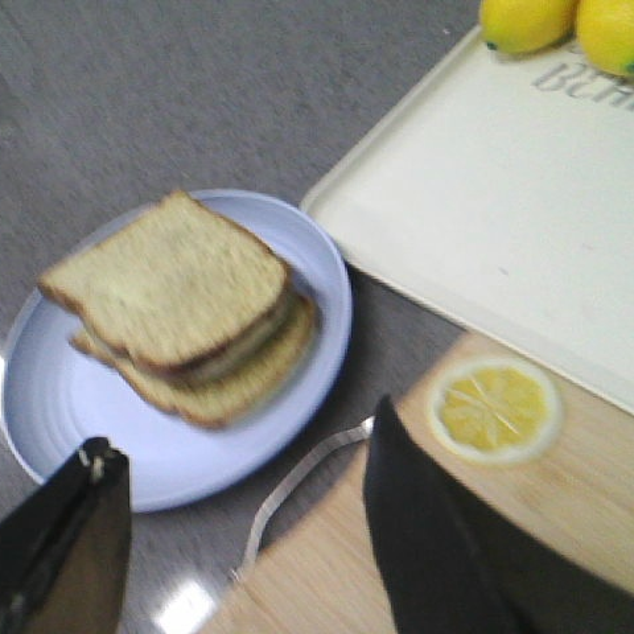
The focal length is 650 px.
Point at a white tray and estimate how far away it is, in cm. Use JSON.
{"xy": [495, 198], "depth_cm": 39.8}
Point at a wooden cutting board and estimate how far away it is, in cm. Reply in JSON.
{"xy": [584, 498], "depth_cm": 28.1}
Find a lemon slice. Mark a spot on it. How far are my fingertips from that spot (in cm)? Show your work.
Where the fingertips would meet: pixel (246, 480), depth ~ 11.7 cm
Lemon slice: pixel (493, 408), depth ~ 30.9 cm
Forward = object depth - fingertip depth = 30.9 - 11.7 = 19.2 cm
Right of the fingertips ~ 12.2 cm
Down from the fingertips ~ 1.9 cm
Total distance = sqrt(forward**2 + right**2 + down**2) = sqrt(19.2**2 + 12.2**2 + 1.9**2) = 22.8 cm
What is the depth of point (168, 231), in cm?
40.7
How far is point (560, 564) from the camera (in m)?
0.072
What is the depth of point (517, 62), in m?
0.454
